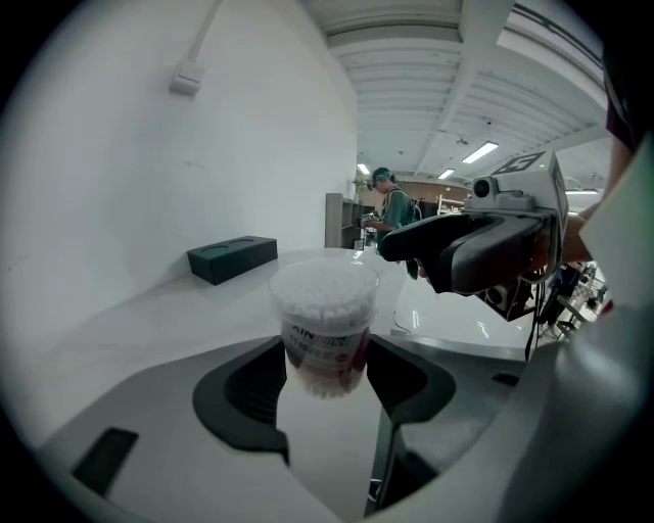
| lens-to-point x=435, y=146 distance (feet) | 8 |
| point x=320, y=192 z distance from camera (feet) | 3 |
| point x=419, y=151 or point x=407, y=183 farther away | point x=407, y=183 |
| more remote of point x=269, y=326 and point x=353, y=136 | point x=353, y=136 |
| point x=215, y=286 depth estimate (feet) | 1 |
